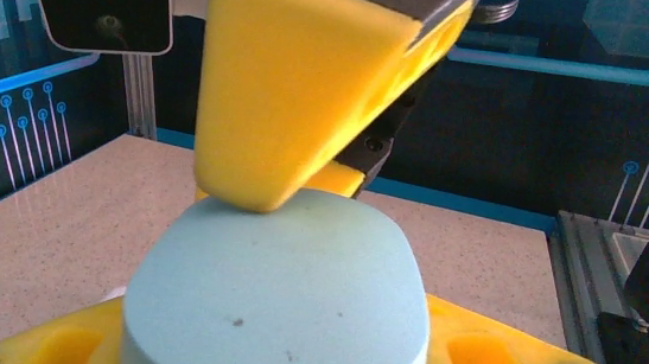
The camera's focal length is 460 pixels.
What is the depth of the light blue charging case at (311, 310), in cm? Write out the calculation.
Actual span: about 3.7 cm
Opposite edges: (123, 310), (426, 310)
Span in pixels = 426 - 123 = 303 px
Depth = focal length * actual span / span in pixels = 460 * 3.7 / 303 = 5.6 cm
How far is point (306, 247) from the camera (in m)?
0.068
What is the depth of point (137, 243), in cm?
56.4
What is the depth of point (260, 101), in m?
0.072
